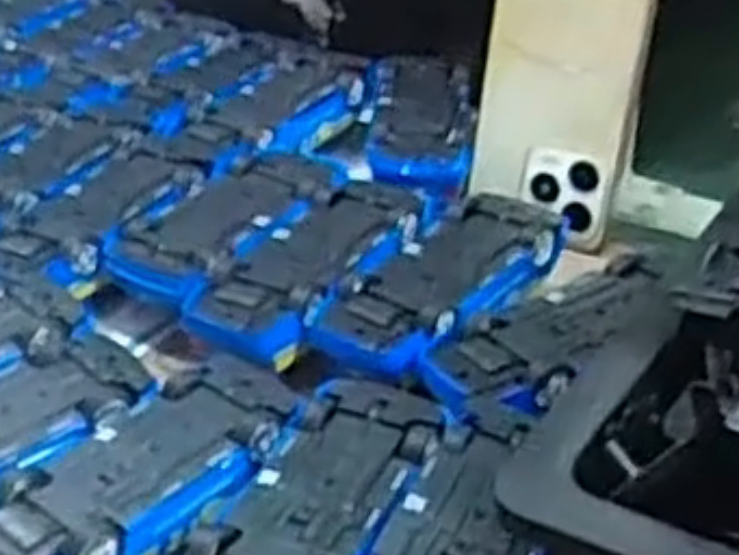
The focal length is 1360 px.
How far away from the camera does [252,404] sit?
0.50 meters

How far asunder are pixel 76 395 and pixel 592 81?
0.29 m

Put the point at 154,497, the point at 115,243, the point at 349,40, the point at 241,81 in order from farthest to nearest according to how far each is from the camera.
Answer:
the point at 349,40, the point at 241,81, the point at 115,243, the point at 154,497

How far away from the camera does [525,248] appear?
0.58m

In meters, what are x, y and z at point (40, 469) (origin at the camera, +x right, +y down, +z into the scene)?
(-0.114, 0.066, 0.467)

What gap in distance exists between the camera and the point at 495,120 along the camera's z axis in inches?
26.64

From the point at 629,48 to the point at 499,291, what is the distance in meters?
0.15

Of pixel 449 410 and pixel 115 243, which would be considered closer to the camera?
pixel 449 410

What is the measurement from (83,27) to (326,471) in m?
0.45

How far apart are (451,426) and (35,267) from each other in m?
0.21

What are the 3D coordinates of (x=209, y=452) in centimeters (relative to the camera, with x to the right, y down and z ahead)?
(-5.7, 6.1, 47.6)

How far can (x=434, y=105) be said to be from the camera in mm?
728

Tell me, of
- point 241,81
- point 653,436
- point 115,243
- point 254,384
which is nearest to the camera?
point 653,436

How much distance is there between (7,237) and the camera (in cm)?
61.0

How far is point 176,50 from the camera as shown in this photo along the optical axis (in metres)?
0.79

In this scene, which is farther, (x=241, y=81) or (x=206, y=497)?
(x=241, y=81)

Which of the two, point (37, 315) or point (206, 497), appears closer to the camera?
point (206, 497)

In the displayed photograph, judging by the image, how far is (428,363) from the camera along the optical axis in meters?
0.53

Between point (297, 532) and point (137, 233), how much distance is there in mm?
212

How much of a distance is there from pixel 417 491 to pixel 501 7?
0.30m

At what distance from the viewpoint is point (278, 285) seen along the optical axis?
1.863 ft

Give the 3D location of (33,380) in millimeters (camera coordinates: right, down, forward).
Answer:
(-127, 39, 510)

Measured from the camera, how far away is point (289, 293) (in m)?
0.56
